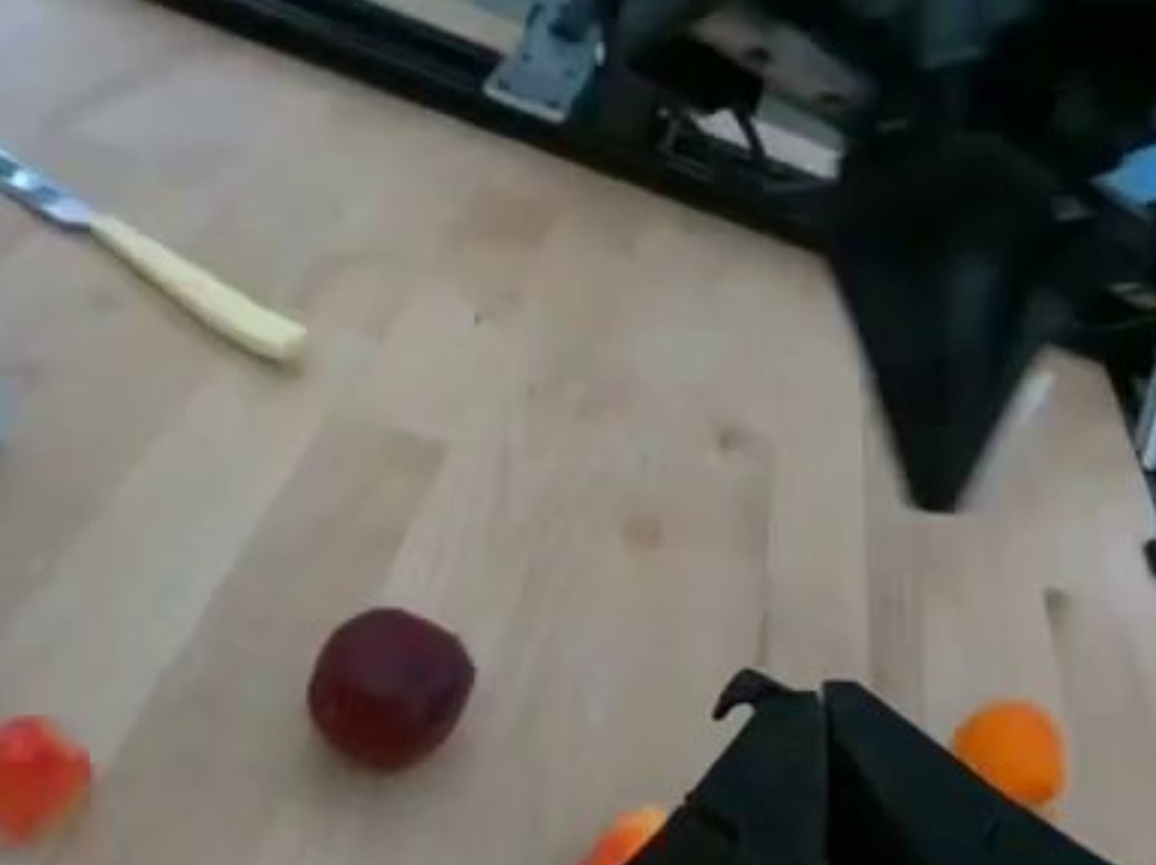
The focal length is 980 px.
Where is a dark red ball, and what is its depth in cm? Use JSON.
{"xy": [391, 683], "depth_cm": 26.9}
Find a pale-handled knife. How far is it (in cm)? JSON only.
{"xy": [271, 337], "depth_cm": 38.5}
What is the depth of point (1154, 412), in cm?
59.8
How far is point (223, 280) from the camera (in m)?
0.42
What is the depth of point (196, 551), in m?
0.32
